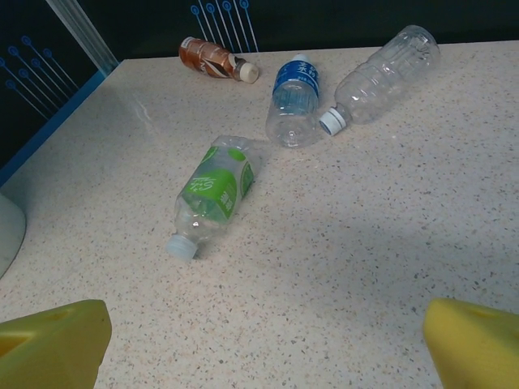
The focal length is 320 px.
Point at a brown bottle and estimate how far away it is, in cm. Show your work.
Location: (208, 58)
Edge pixels: (213, 76), (223, 49)
Span in pixels = √((223 − 213)² + (76 − 49)²) = 29 px
True span ≈ 5.0 cm
Depth = focal length × true span ÷ span in pixels = 320 × 5.0 ÷ 29 = 55.2 cm
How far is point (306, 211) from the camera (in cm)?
36.7
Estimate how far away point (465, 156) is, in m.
0.35
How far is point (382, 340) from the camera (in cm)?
27.0
